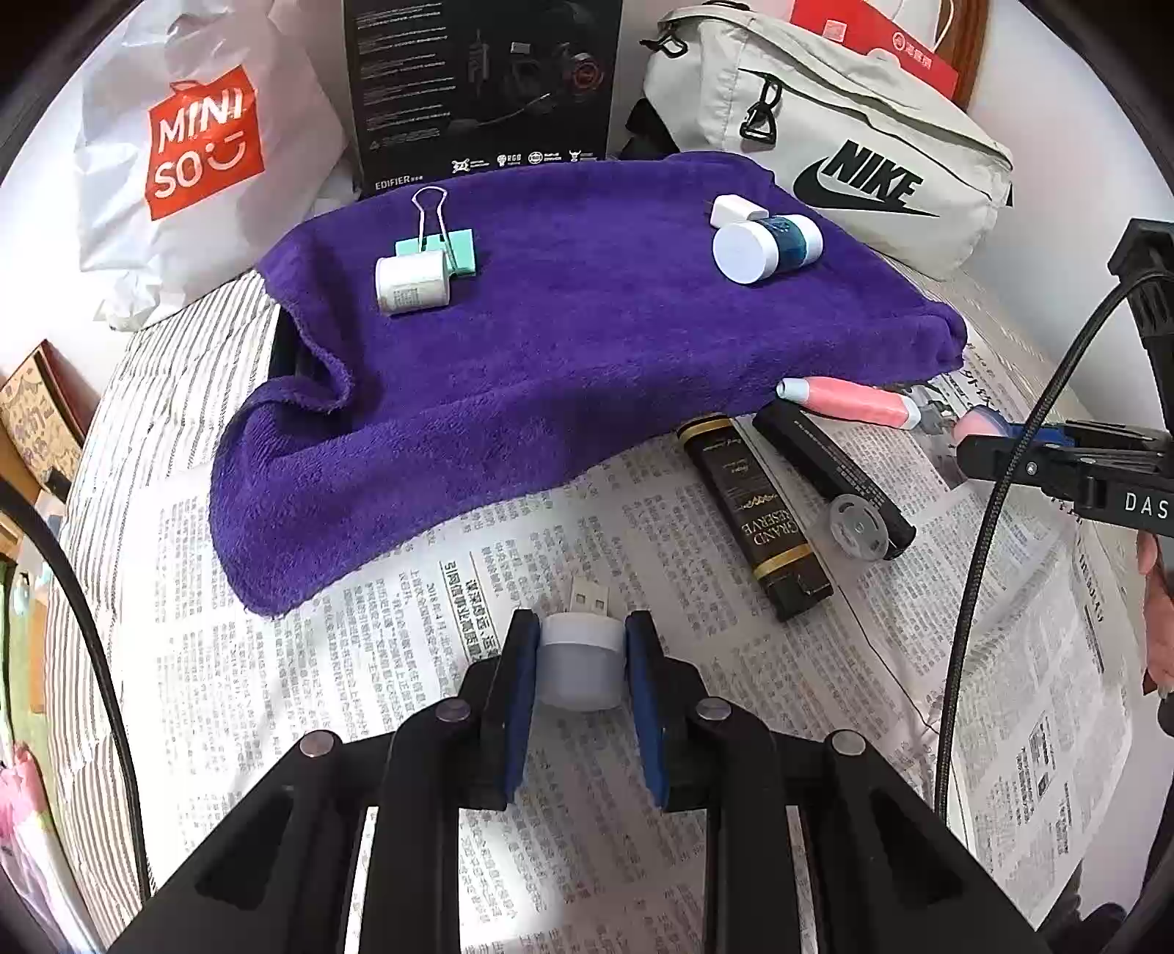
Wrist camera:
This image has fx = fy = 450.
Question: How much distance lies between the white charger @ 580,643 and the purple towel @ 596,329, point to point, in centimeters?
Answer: Around 13.8 centimeters, point to point.

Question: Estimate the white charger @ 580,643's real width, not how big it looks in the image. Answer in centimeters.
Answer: The white charger @ 580,643: about 2.1 centimeters.

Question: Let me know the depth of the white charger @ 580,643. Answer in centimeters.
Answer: I'd say 10.5 centimeters.

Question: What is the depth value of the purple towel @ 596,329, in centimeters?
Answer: It's roughly 18.6 centimeters from the lens.

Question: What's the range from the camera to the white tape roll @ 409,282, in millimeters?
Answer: Estimated at 170 millimeters.

